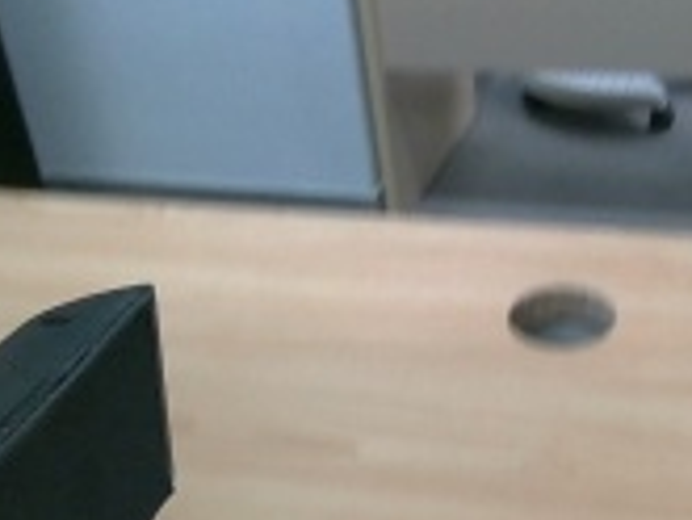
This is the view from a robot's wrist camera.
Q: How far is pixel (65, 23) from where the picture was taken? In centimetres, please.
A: 178.9
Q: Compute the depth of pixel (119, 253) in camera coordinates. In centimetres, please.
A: 52.8
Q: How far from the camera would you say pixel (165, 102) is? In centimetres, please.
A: 179.4
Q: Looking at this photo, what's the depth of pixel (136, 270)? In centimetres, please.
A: 50.7
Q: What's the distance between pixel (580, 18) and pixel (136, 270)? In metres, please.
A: 1.105
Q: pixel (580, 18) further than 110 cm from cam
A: yes
